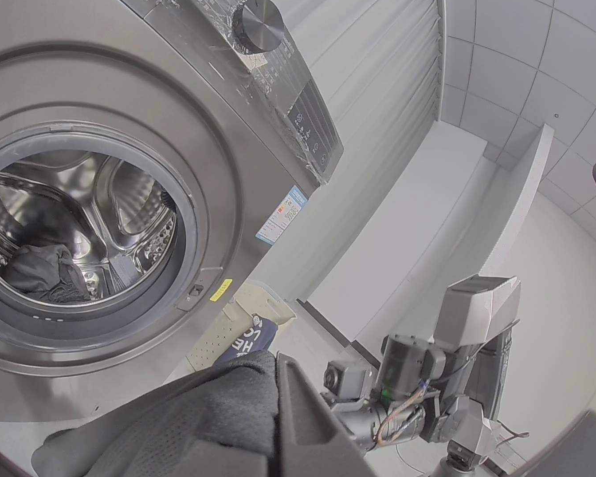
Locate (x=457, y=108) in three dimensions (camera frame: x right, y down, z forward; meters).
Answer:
(1.881, -1.473, 2.176)

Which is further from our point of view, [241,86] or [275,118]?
[275,118]

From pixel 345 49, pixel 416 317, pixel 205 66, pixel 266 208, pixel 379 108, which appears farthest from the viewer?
pixel 416 317

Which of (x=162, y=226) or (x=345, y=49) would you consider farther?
(x=345, y=49)

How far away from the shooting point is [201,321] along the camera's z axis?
41.7 centimetres

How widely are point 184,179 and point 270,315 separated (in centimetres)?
95.1

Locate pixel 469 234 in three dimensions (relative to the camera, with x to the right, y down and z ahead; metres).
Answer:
(1.901, -0.043, 2.253)

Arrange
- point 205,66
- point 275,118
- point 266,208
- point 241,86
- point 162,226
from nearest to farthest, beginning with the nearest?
1. point 205,66
2. point 241,86
3. point 275,118
4. point 266,208
5. point 162,226

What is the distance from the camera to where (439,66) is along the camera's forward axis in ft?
5.996

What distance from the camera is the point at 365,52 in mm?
1012

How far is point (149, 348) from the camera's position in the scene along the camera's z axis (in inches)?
13.66

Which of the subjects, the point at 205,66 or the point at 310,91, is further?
the point at 310,91

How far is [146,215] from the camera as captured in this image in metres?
0.524

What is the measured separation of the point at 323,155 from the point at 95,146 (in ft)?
1.069

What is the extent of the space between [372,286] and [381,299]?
16.2 cm

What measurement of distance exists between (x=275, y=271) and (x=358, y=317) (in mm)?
1192

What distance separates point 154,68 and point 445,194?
282.2 cm

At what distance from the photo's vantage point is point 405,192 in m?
2.468

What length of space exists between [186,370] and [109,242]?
1.764 feet

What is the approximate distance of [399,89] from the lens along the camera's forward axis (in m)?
1.475

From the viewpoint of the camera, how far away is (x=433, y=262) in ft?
7.609

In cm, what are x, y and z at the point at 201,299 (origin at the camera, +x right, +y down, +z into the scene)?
(-17.3, 11.2, 38.6)

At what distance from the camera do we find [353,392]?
0.617 feet
